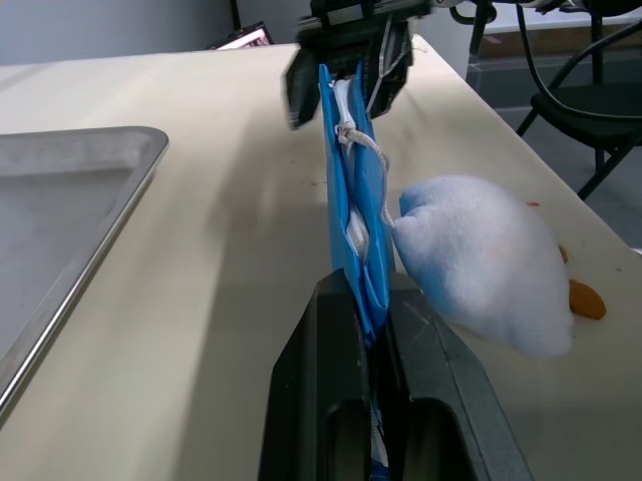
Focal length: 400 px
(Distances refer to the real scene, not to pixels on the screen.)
- Straight-line distance, pixel x=363, y=213 to pixel x=371, y=279?
- Looks like 21 mm.
- Need to know the nearer one: pixel x=448, y=302 or pixel x=585, y=308.
- Pixel x=448, y=302, by the look of it.
- Quick one: how much further out is pixel x=231, y=202 than pixel x=104, y=439?
- Estimated 115 mm.
- What is the depth value of pixel x=371, y=279?
- 78 mm.
- What's the camera's distance to pixel x=550, y=280?
- The depth is 133 mm.
- So how far away from us is pixel x=363, y=213 in this picture?
- The depth is 94 mm.
